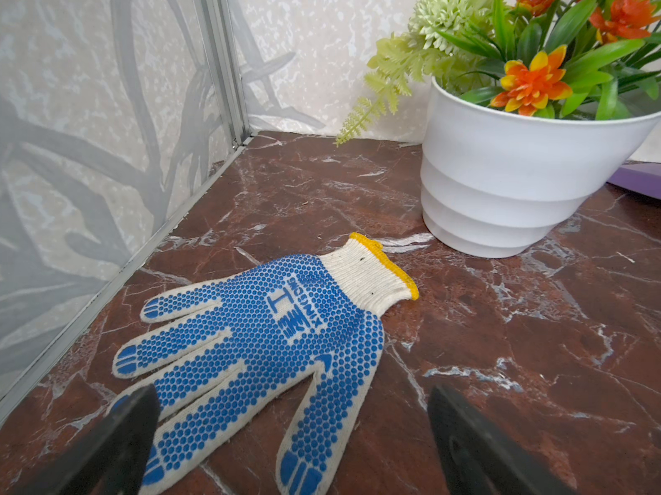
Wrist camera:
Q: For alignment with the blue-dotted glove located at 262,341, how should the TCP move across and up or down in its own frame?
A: left: 2.2 centimeters, down: 5.8 centimeters
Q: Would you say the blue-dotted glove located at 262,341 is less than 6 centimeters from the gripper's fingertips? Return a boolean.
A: false
